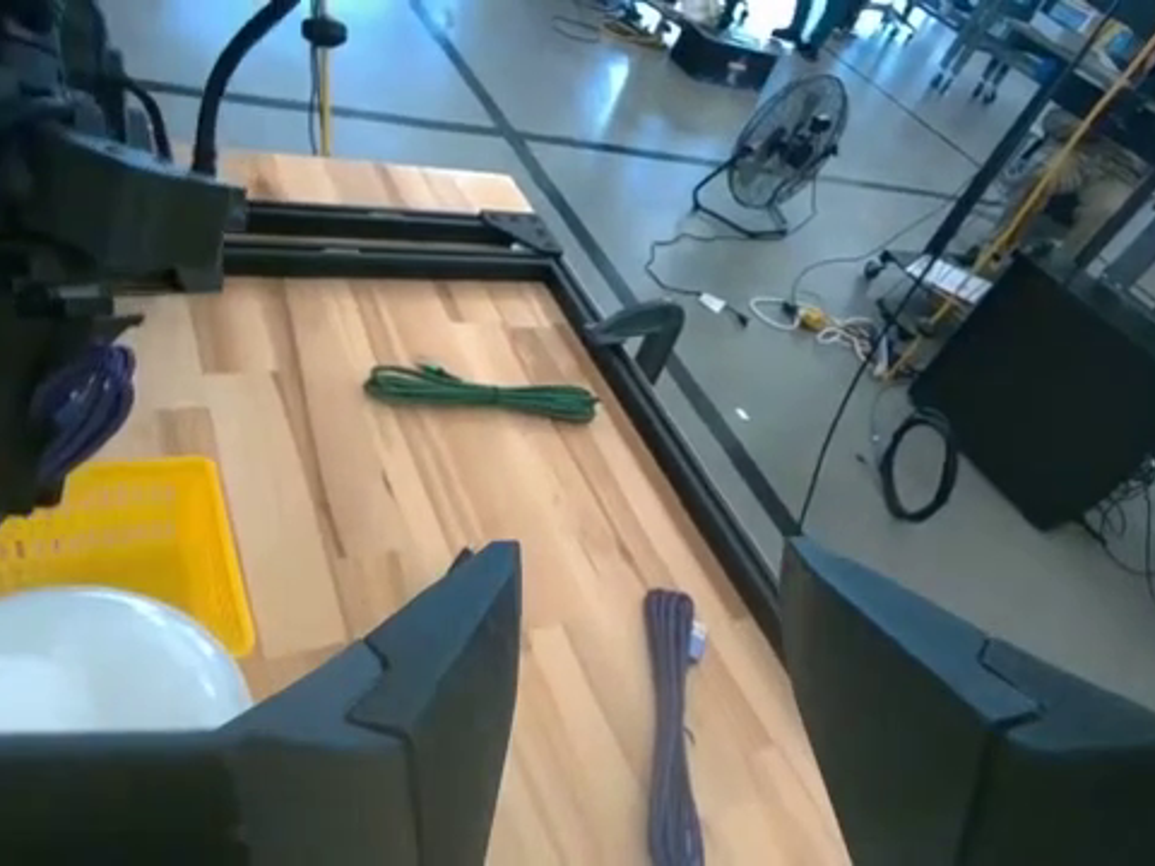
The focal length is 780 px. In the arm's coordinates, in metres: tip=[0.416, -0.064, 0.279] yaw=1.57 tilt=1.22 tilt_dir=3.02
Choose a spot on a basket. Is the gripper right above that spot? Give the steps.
Basket: pixel (133, 537)
Where the gripper would land: below the image
Error right in the image ≈ -0.155 m
Error up in the image ≈ 0.182 m
Image right, in the arm's axes = (cos(yaw), sin(yaw)) = (cos(1.57), sin(1.57)) = (0.001, 1.000)
Image up, in the arm's axes = (-sin(yaw), cos(yaw)) = (-1.000, 0.001)
Move = error right · image right + error up · image up = -0.155 · (0.001, 1.000) + 0.182 · (-1.000, 0.001) = (-0.182, -0.155) m
New position = tip + move = (0.416, -0.064) + (-0.182, -0.155) = (0.234, -0.219) m
Length of the move = √((-0.182)² + (-0.155)²) = 0.239 m
Lined up (within 0.02 m)? 0.239 ≥ 0.02, so no
